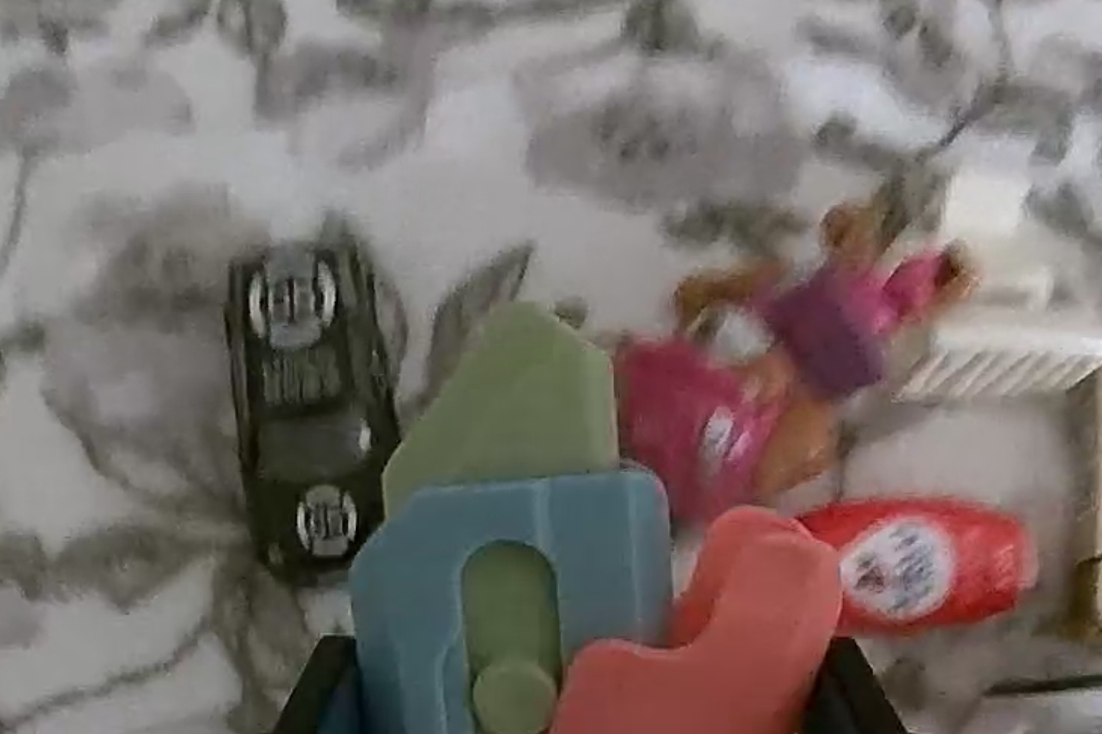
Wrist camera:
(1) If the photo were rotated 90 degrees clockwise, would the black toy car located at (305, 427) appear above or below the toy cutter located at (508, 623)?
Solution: above
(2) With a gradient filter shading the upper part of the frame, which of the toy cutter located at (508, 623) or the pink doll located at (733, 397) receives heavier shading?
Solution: the pink doll
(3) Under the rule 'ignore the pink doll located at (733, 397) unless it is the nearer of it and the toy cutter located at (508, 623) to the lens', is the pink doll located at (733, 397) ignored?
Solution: yes
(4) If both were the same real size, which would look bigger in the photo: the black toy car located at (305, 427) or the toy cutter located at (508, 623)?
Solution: the toy cutter
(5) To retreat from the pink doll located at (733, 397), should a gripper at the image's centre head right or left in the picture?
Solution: left
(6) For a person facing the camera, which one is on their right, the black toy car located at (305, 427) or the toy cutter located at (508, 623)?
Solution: the black toy car
